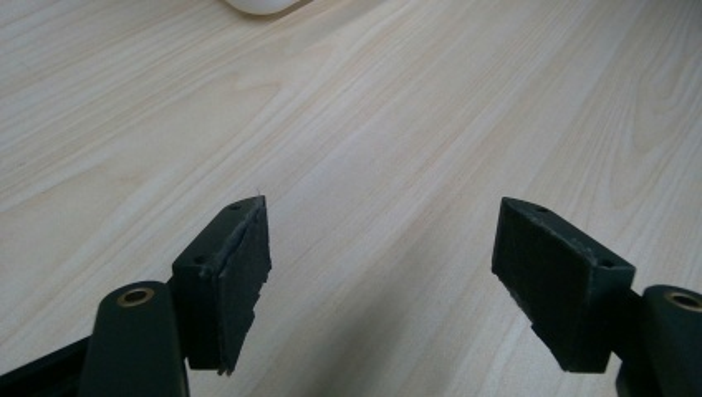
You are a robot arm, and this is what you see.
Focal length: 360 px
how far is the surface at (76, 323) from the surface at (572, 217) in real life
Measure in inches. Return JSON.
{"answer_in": 8.1}
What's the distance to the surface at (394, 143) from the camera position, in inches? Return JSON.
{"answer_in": 6.9}
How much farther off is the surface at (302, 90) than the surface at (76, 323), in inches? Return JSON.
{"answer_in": 2.4}
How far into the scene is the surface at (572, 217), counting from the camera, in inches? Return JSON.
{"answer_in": 6.5}
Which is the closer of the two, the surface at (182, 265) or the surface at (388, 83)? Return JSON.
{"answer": "surface at (182, 265)"}
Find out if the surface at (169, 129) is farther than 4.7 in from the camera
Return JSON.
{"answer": true}
